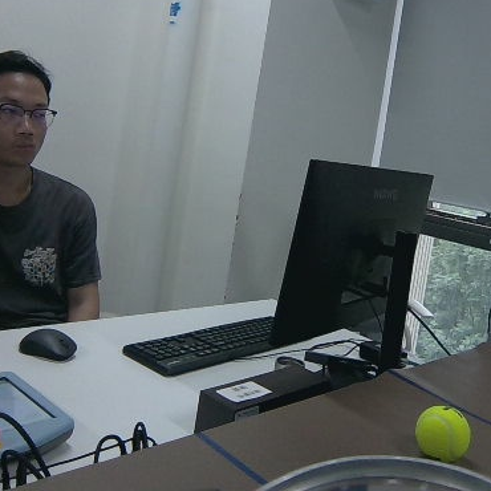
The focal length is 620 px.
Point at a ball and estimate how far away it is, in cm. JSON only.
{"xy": [443, 434], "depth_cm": 76.6}
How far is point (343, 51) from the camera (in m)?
2.698
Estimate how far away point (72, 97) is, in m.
2.333
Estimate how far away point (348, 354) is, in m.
1.343
